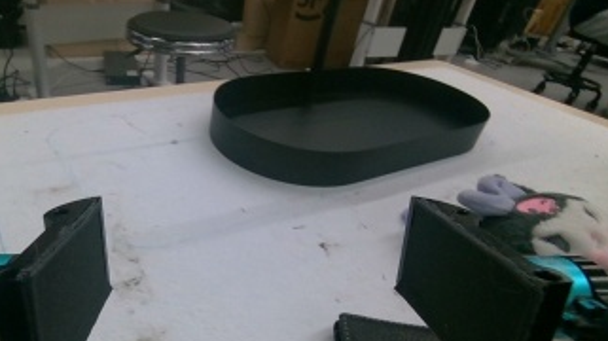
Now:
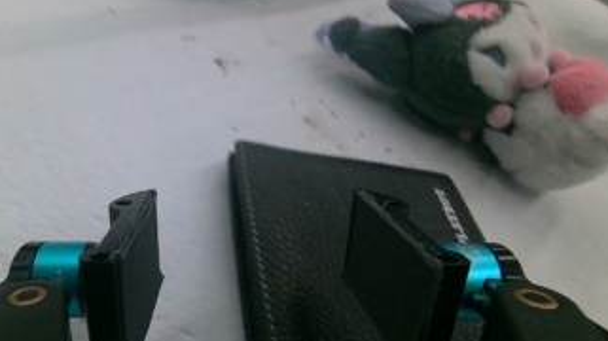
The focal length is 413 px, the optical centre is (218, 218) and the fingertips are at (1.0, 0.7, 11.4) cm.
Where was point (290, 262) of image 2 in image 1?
out of view
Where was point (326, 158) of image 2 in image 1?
[414, 327]
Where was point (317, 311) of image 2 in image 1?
out of view
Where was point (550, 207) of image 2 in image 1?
out of view
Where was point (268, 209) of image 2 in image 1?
out of view
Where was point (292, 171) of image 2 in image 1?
[385, 338]
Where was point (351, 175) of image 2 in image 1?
out of view
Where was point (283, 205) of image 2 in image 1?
out of view
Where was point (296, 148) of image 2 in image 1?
[388, 319]
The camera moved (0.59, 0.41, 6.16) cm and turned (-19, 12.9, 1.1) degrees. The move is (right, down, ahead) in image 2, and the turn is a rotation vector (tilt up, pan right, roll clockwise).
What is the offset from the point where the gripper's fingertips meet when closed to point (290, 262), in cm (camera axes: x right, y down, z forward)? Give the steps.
Same point in image 1: out of view, so can't triangulate
Depth by eye: about 12.5 cm
Right of the camera = (x - centre x) * depth / focal length = (290 - 218) * 12.5 / 413 = 2.2 cm
Down from the camera = (y - centre y) * depth / focal length = (262 - 218) * 12.5 / 413 = 1.3 cm
From the fingertips = (right, down, depth) - fingertips = (2.2, 1.3, 12.5) - (1.0, 0.7, 11.4) = (1.2, 0.6, 1.1) cm
Between the fingers? maybe
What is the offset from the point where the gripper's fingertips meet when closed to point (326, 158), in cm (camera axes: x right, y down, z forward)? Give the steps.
Same point in image 1: (414, 327)
Lens distortion: small
With the camera's turn undone = (414, 327) rotated by (19, -12.9, -1.1) degrees = (306, 182)
Parallax in y = 182 - 158 = 24 px
Pixels from centre = 182 - 218 = -36 px
Depth = (focal length * move down - pixels from centre * move ahead) / parallax = (413 * 0.41 - (-36) * 6.16) / 24 = (169.33 - (-221.76)) / 24 = 391.09 / 24 = 16.3 cm
Right of the camera = (x - centre x) * depth / focal length = (326 - 218) * 16.3 / 413 = 4.3 cm
Down from the camera = (y - centre y) * depth / focal length = (158 - 218) * 16.3 / 413 = -2.4 cm
From the fingertips = (right, down, depth) - fingertips = (4.3, -2.4, 16.3) - (1.0, 0.7, 11.4) = (3.3, -3.1, 4.9) cm
Between the fingers? no
